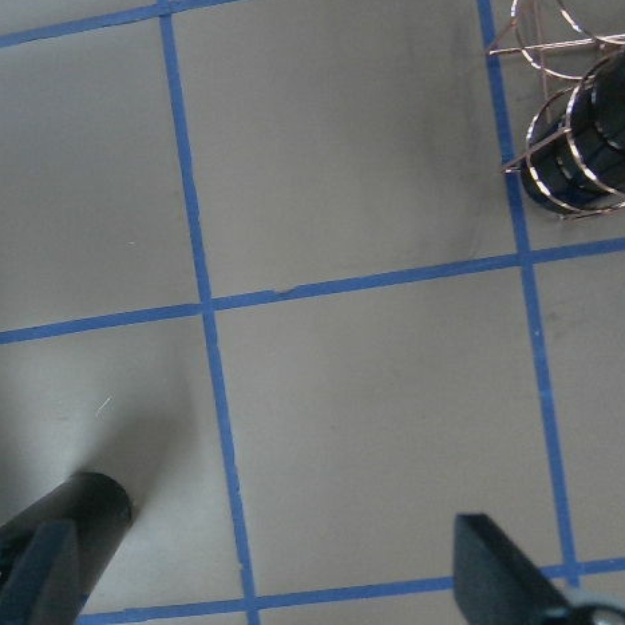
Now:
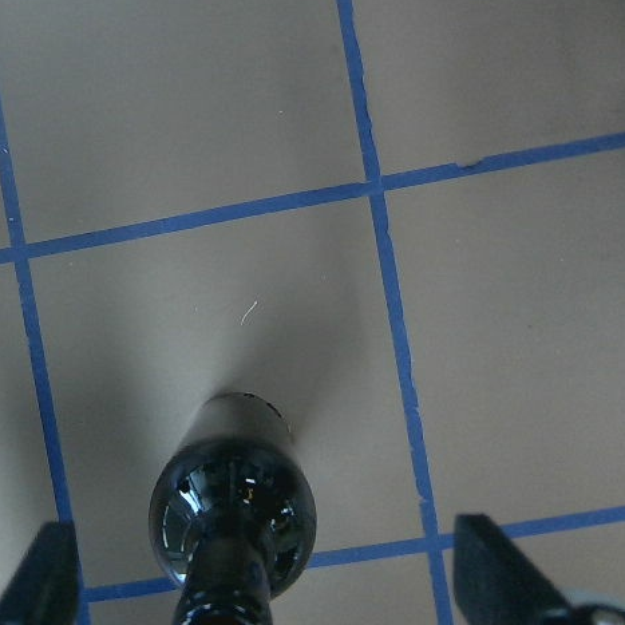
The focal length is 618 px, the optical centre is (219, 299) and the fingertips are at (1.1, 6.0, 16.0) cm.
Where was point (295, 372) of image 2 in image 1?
[138, 457]
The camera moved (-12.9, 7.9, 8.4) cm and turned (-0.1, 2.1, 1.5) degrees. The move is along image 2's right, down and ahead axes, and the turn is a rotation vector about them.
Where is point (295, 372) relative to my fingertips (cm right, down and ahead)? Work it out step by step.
Match in image 1: (138, 457)
Lens distortion: small
With the camera's turn undone = (138, 457) rotated by (0.1, -2.1, -1.5) degrees = (119, 459)
Shift in x = 119 - 295 = -176 px
Pixels from centre = 119 - 219 = -100 px
Depth = (focal length × move right - pixels from centre × move ahead) / shift = (618 × (-12.9) - (-100) × 8.4) / (-176) = (-7972.2 - (-840)) / (-176) = -7132.2 / (-176) = 40.5 cm
Right of the camera = (x - centre x) × depth / focal length = (295 - 219) × 40.5 / 618 = 5.0 cm
Down from the camera = (y - centre y) × depth / focal length = (372 - 299) × 40.5 / 618 = 4.8 cm
Offset = (right, down, depth) - fingertips = (5.0, 4.8, 40.5) - (1.1, 6.0, 16.0) = (3.9, -1.2, 24.5) cm
If I closed now, would that point be between the fingertips? no
